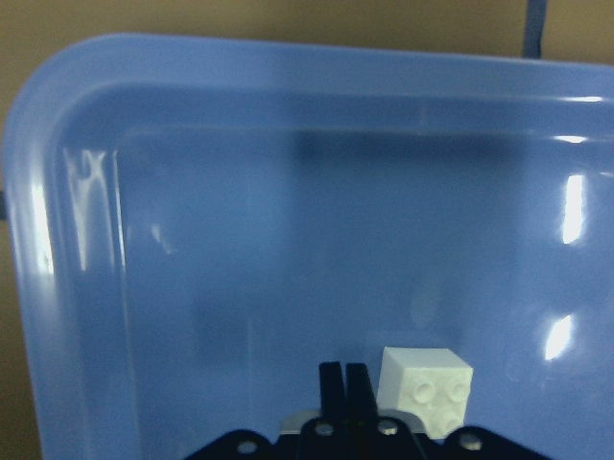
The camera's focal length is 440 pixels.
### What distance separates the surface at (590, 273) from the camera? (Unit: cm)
Roughly 21 cm.

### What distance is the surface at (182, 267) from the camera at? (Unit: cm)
Roughly 17 cm.

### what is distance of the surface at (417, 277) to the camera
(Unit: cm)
Its depth is about 19 cm.

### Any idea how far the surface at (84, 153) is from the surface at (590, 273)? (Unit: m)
Estimated: 0.22 m.

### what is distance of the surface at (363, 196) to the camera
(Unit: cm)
About 18 cm from the camera.

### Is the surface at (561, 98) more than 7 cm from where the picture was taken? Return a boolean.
True

